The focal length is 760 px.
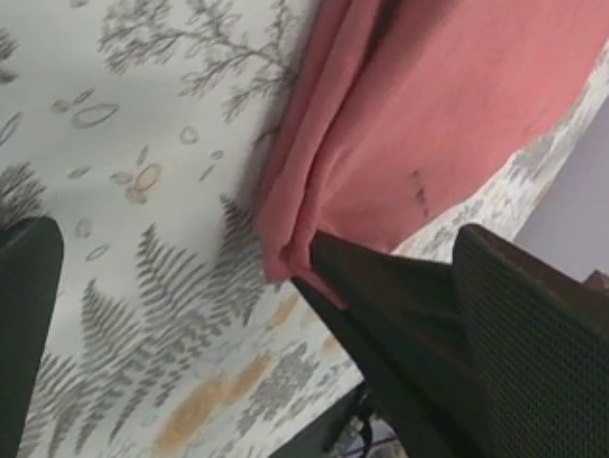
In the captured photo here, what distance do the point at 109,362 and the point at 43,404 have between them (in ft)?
0.075

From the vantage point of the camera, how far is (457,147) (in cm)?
29.0

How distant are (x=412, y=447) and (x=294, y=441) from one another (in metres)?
0.317

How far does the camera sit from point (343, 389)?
558mm

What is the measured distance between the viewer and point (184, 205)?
7.85 inches

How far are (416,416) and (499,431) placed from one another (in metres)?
0.099

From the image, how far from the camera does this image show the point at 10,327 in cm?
12.3

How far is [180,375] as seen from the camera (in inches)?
10.82

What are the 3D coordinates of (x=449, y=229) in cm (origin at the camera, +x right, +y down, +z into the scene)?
(9.7, -0.1, 52.2)

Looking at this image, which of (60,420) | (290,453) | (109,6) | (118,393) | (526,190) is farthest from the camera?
(526,190)

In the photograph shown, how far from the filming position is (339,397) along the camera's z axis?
560mm

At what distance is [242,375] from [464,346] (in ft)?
0.436

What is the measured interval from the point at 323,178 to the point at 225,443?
0.209 metres

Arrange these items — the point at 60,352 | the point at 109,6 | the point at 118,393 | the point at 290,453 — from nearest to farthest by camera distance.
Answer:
the point at 109,6, the point at 60,352, the point at 118,393, the point at 290,453

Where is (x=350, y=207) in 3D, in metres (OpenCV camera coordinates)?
(0.015, -0.007, 0.254)

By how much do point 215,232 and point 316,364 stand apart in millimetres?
229

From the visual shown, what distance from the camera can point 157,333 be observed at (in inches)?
9.27

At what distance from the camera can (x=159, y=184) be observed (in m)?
0.183

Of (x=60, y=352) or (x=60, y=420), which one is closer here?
(x=60, y=352)

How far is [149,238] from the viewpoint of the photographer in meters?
0.196

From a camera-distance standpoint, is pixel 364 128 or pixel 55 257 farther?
pixel 364 128

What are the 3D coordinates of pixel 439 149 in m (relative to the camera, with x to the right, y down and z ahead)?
(0.049, -0.029, 0.278)

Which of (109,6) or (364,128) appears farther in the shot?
(364,128)
